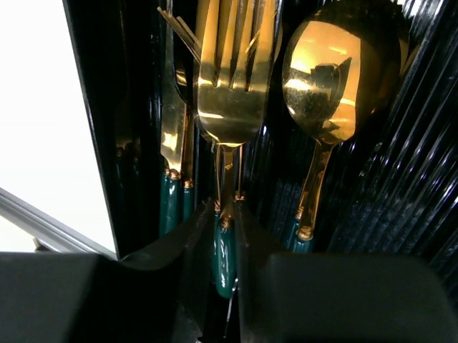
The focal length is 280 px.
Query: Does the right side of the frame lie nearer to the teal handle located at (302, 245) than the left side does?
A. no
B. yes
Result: B. yes
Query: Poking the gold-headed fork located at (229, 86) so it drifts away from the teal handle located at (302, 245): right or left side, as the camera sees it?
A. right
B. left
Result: A. right
